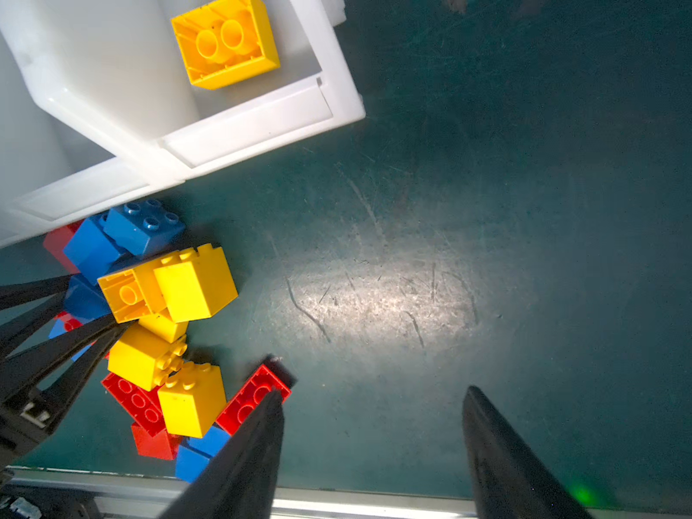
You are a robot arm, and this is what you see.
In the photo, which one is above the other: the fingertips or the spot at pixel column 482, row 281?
the spot at pixel column 482, row 281
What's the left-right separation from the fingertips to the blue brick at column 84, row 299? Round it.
left 8 inches
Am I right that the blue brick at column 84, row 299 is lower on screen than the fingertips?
no
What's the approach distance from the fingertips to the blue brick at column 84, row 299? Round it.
~4 inches
